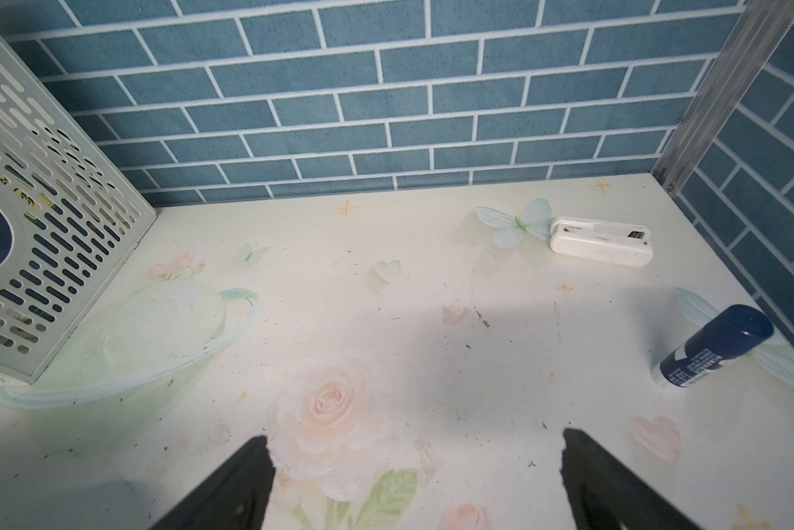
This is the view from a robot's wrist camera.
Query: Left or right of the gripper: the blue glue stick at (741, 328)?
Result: right
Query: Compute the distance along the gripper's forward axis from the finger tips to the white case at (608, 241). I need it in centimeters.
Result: about 26.1 centimeters
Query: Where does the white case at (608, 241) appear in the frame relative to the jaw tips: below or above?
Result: above
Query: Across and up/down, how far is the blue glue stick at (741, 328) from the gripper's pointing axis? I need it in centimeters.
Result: right: 22.3 centimeters, down: 3.1 centimeters
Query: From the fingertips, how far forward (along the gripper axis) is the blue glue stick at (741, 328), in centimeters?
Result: about 10.4 centimeters
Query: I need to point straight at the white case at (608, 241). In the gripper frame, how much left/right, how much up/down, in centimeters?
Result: right: 22.7 centimeters, down: 3.3 centimeters
